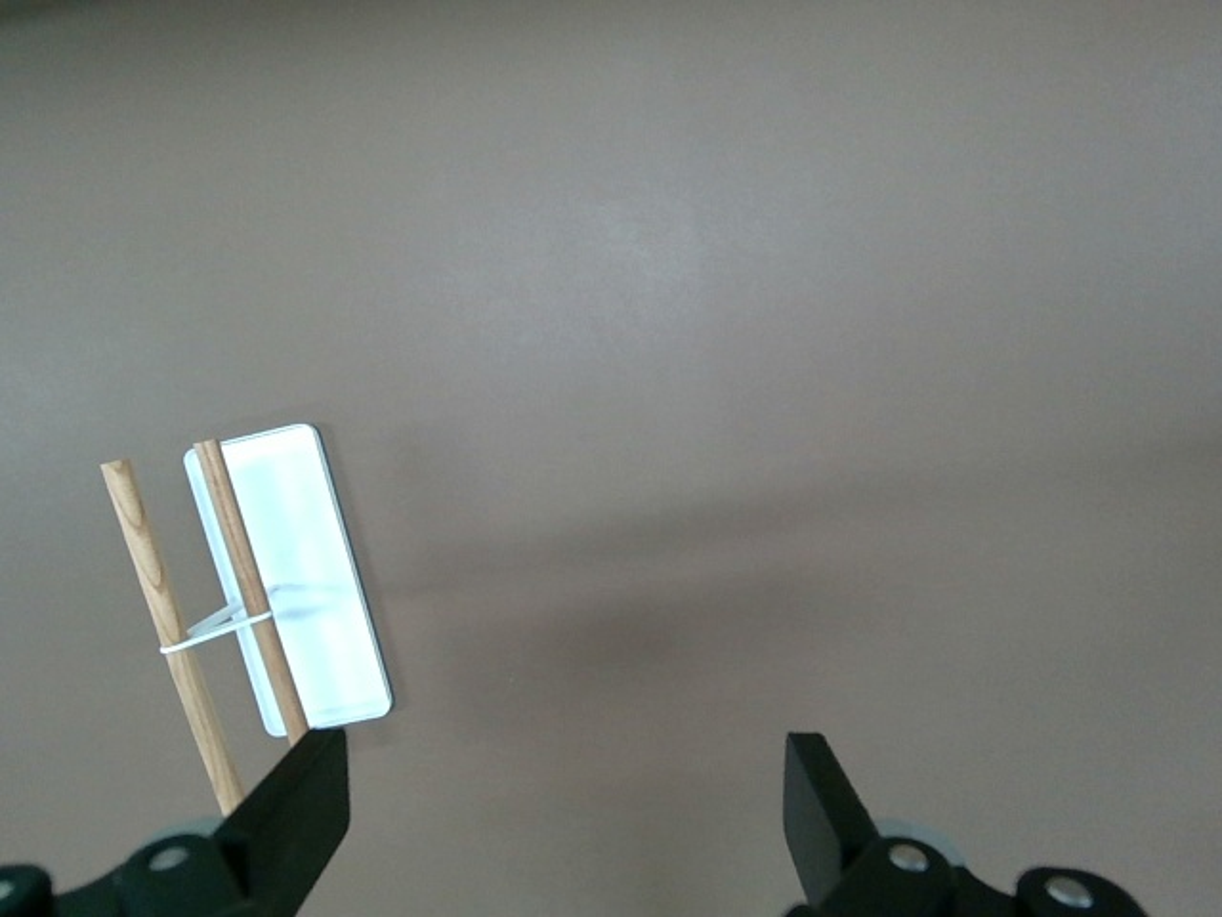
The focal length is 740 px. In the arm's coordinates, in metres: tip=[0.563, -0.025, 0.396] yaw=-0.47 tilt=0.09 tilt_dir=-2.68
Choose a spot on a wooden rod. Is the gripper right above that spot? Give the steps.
Wooden rod: pixel (121, 482)
Where the gripper would land: (631, 465)
Gap right in the image ≈ -0.302 m
Gap up in the image ≈ 0.016 m, ignoring height (the point only appears below the landing spot because of the viewpoint)
Image right, in the arm's axes = (cos(yaw), sin(yaw)) = (cos(-0.47), sin(-0.47)) = (0.892, -0.453)
Image up, in the arm's axes = (-sin(yaw), cos(yaw)) = (0.453, 0.892)
Move = gap right × image right + gap up × image up = -0.302 × (0.892, -0.453) + 0.016 × (0.453, 0.892) = (-0.262, 0.151) m
Goal = tip + move = (0.563, -0.025) + (-0.262, 0.151) = (0.301, 0.126) m
Distance to move = √((-0.262)² + 0.151²) = 0.302 m
Lined up (within 0.02 m)? 0.302 ≥ 0.02, so no
